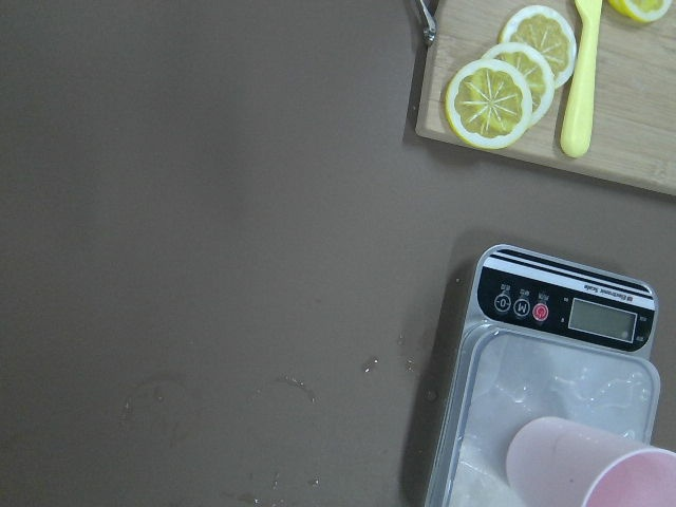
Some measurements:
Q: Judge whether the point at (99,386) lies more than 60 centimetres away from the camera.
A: no
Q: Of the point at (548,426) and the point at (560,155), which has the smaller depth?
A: the point at (548,426)
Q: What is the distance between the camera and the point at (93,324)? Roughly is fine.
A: 29 centimetres
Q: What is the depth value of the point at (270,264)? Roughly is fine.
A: 32 centimetres
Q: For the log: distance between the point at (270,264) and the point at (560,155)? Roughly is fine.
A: 21 centimetres
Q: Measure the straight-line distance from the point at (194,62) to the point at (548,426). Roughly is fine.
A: 31 centimetres
